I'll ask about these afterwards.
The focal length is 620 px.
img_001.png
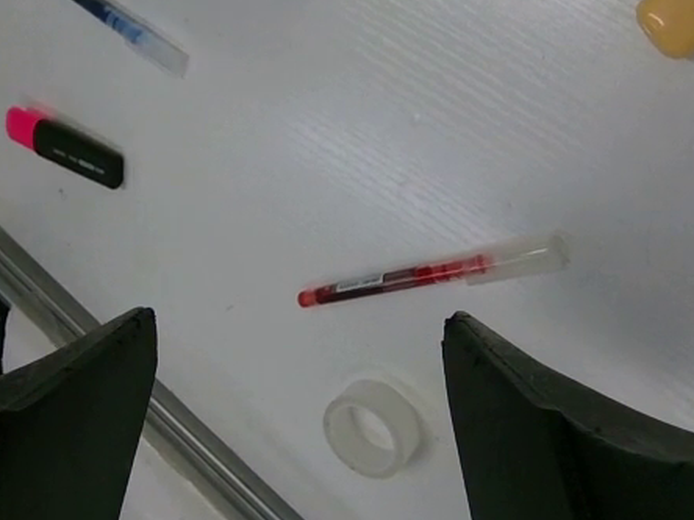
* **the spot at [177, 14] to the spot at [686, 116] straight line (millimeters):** 250
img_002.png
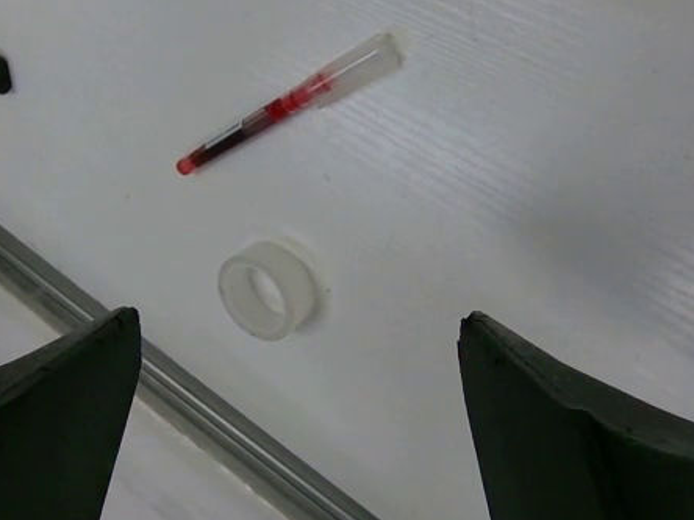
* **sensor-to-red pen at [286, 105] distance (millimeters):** 270
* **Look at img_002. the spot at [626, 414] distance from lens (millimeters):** 86
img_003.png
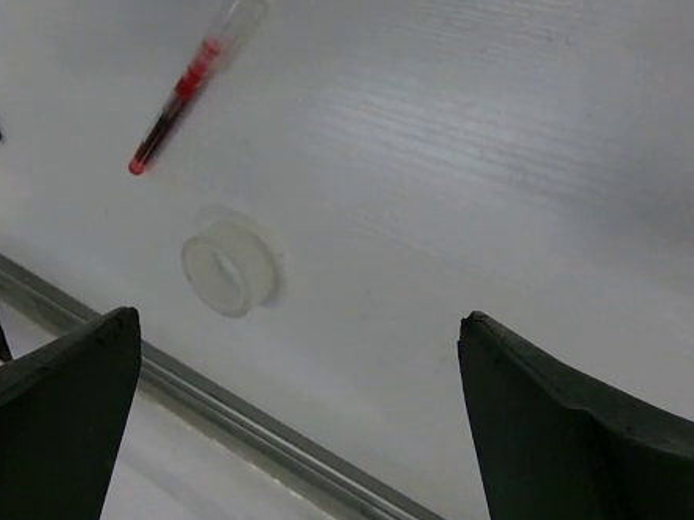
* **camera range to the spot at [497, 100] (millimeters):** 213
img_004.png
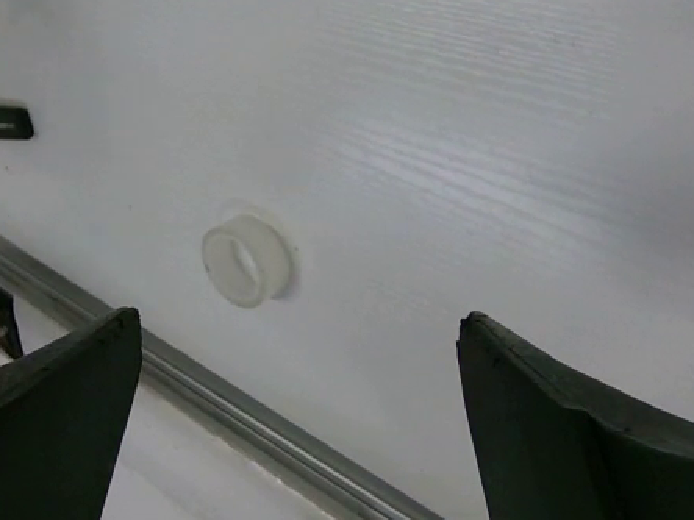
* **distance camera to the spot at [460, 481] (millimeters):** 339
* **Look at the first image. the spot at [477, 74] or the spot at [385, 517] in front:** spot at [477, 74]
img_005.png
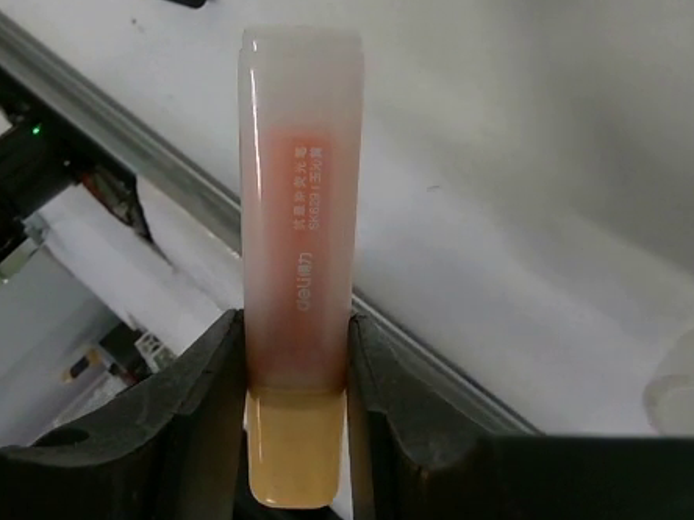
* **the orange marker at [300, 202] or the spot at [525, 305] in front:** orange marker at [300, 202]
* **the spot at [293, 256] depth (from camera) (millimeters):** 122
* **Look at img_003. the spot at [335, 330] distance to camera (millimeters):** 324
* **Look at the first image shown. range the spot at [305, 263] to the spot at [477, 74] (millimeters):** 138
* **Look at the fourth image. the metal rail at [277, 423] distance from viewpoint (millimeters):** 422
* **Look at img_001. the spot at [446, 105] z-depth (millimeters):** 262
